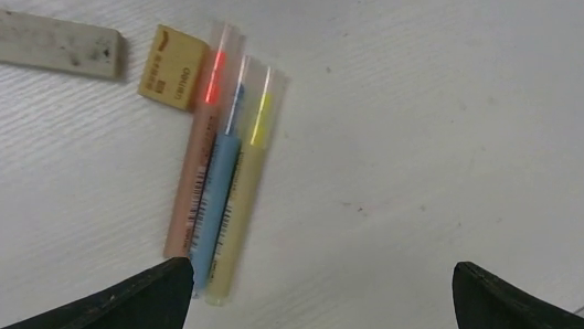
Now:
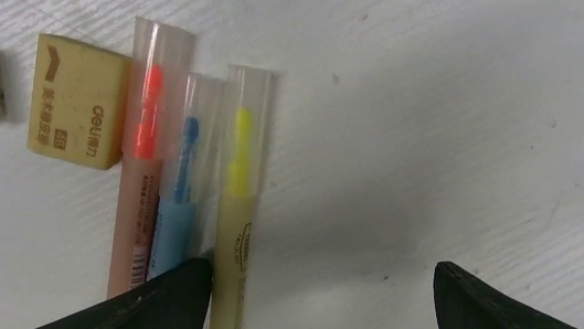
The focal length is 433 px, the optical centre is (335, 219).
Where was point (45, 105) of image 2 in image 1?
[155, 65]
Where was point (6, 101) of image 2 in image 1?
[122, 68]
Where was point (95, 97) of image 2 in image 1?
[185, 62]
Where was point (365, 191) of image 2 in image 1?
[347, 143]
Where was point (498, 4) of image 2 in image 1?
[423, 33]
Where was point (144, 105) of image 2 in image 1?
[214, 70]
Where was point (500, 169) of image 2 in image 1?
[433, 134]
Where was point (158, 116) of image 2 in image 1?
[219, 81]
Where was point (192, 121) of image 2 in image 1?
[241, 85]
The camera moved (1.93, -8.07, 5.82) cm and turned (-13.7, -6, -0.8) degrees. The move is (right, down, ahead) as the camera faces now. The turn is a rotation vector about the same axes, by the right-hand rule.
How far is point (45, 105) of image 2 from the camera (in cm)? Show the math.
Match in image 1: (155, 65)
Lens distortion: small
Without the rotation = (155, 65) rotated by (13.7, 6, 0.8) degrees = (191, -58)
Shift in y = -58 − 105 = -163 px
Pixels from centre = -58 − 219 = -277 px
Depth = (focal length × move down − pixels from centre × move ahead) ÷ shift = (433 × (-8.07) − (-277) × 5.82) ÷ (-163) = (-3494.31 − (-1612.14)) ÷ (-163) = -1882.17 ÷ (-163) = 11.5 cm
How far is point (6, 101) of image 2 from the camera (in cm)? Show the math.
Match in image 1: (122, 68)
Lens distortion: too large to triangulate
Estimated depth ≈ 12.3 cm
